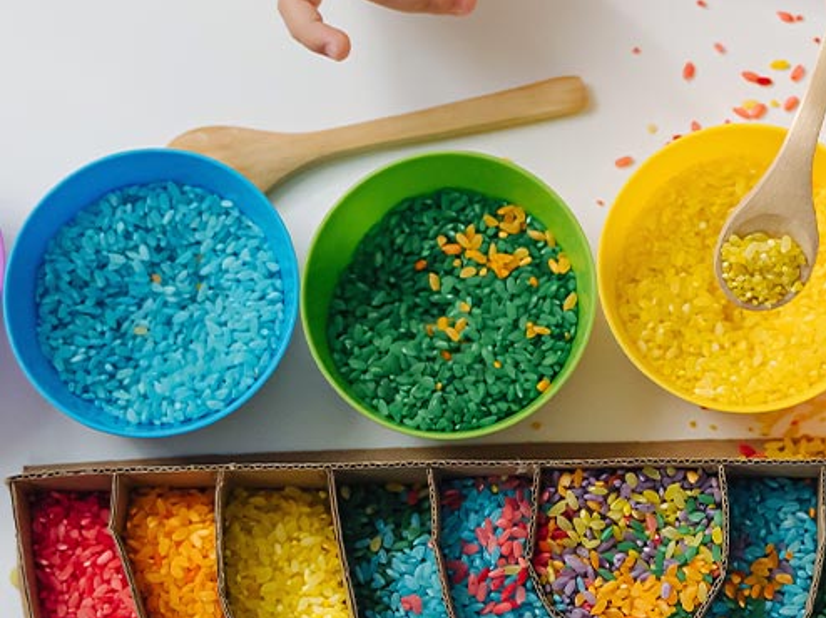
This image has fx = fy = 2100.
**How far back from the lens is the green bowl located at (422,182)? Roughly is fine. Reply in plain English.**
The z-distance from the camera to the green bowl located at (422,182) is 70 cm.

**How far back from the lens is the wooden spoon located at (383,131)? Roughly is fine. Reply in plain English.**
The z-distance from the camera to the wooden spoon located at (383,131) is 70 cm.

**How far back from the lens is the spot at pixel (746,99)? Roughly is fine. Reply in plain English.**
The z-distance from the camera to the spot at pixel (746,99) is 71 cm.

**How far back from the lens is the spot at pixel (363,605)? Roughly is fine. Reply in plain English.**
The z-distance from the camera to the spot at pixel (363,605) is 68 cm.

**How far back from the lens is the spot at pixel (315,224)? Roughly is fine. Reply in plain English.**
The z-distance from the camera to the spot at pixel (315,224) is 71 cm.

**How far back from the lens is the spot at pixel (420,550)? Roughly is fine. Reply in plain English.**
The z-distance from the camera to the spot at pixel (420,550) is 68 cm.

